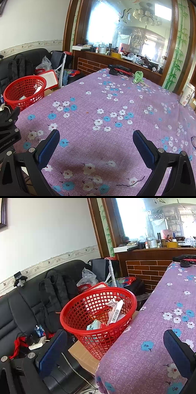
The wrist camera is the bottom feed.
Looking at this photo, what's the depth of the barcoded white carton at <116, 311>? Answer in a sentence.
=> The range from the camera to the barcoded white carton at <116, 311> is 32.0 cm.
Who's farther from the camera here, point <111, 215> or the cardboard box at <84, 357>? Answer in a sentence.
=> When point <111, 215> and the cardboard box at <84, 357> are compared by camera distance, the farther is point <111, 215>.
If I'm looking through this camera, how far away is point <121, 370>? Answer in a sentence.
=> Point <121, 370> has a depth from the camera of 14.7 cm.
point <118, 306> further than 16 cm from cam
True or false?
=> True
